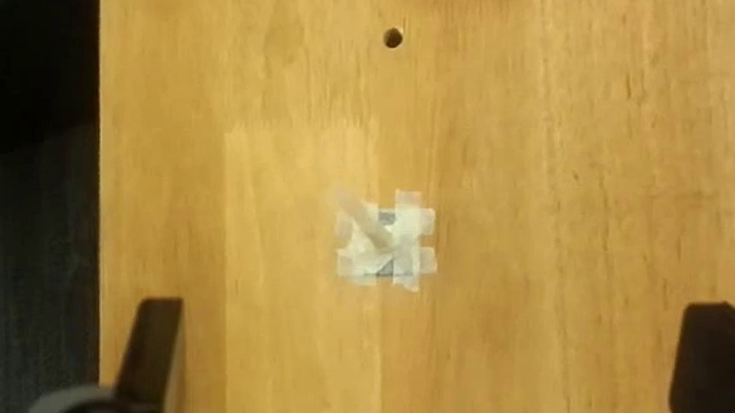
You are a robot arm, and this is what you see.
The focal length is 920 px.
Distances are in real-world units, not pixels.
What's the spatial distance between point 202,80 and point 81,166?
Approximately 81.0 centimeters
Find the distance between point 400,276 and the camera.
Approximately 44.9 centimeters
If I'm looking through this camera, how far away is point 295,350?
Approximately 45.0 centimeters
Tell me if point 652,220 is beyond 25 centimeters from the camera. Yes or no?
Yes
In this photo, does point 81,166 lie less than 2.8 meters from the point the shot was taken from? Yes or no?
Yes
